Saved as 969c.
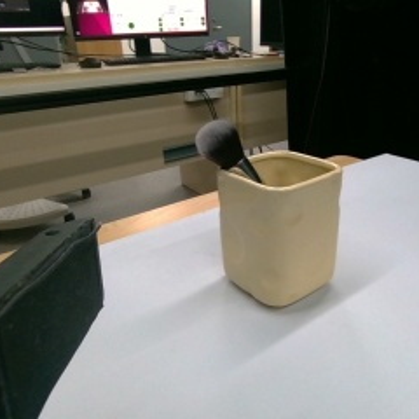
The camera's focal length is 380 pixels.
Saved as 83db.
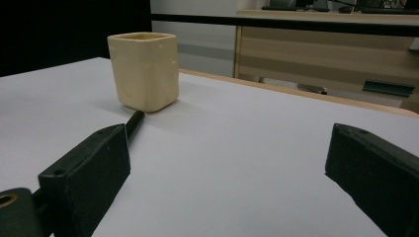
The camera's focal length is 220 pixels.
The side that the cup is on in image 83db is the left.
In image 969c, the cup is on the right.
